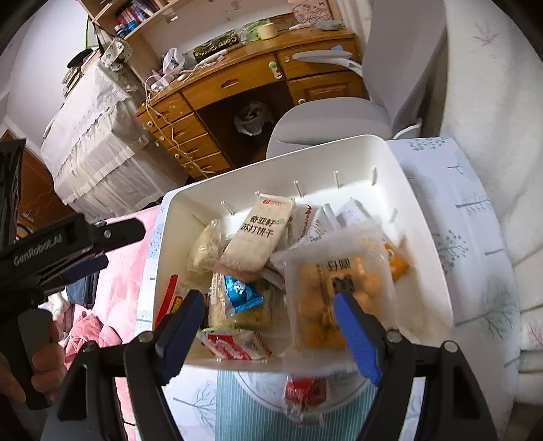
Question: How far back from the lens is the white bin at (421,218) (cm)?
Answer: 17.4 cm

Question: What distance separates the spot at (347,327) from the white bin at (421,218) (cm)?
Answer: 14.6 cm

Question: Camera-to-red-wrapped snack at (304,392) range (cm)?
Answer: 17.3 cm

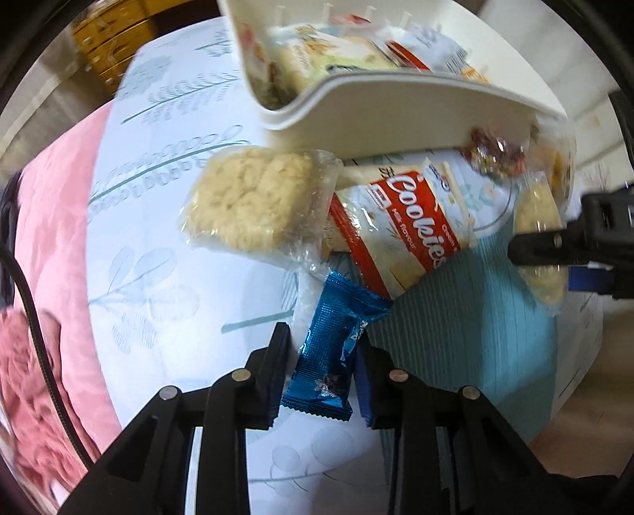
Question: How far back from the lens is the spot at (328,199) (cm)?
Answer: 12.1 cm

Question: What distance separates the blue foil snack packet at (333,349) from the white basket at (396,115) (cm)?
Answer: 12.3 cm

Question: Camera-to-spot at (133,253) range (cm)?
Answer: 14.3 cm

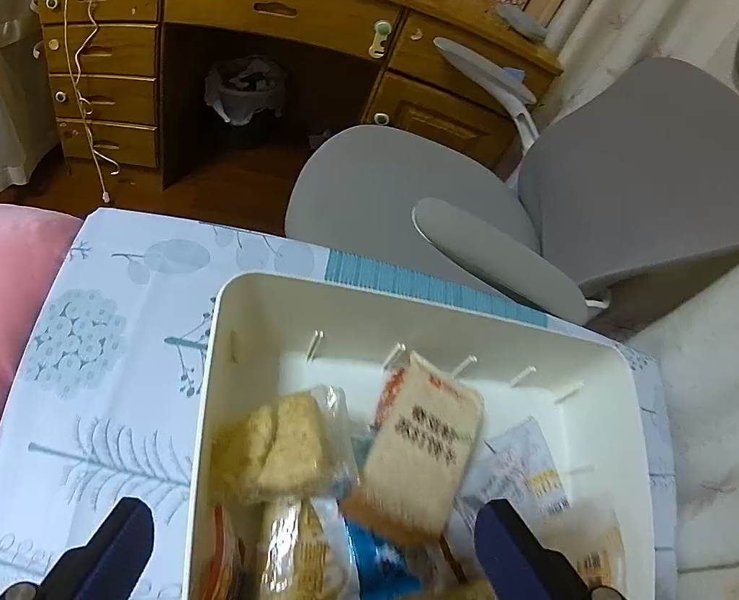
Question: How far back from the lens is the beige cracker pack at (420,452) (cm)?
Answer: 25.5 cm

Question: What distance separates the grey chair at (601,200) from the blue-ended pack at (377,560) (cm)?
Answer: 61.3 cm

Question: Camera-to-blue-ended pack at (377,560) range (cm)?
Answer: 21.5 cm

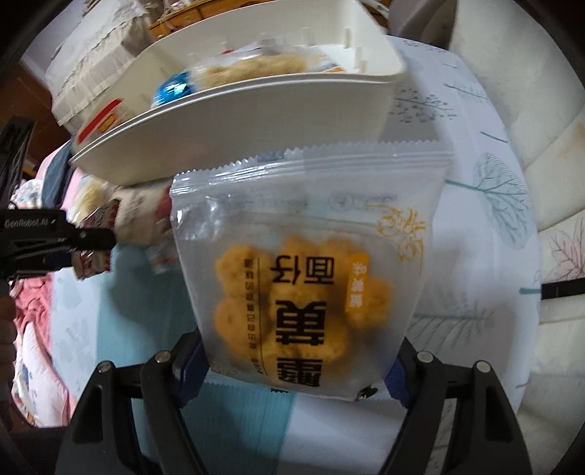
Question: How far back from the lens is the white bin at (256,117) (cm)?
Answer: 10.2 cm

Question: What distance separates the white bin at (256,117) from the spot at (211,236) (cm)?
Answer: 7.5 cm

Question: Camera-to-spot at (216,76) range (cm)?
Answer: 12.2 cm

